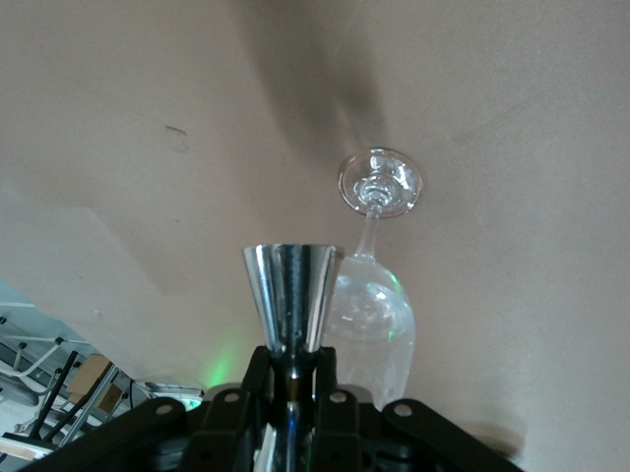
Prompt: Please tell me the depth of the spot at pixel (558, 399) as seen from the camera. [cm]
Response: 48.0 cm.

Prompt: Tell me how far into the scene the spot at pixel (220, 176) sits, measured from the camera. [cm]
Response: 35.4 cm.

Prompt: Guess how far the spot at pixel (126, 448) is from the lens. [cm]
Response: 9.5 cm.

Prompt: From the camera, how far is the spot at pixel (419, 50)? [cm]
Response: 23.6 cm.

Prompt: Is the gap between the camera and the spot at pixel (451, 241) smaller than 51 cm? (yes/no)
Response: Yes.

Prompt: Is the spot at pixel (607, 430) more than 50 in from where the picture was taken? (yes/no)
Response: No.

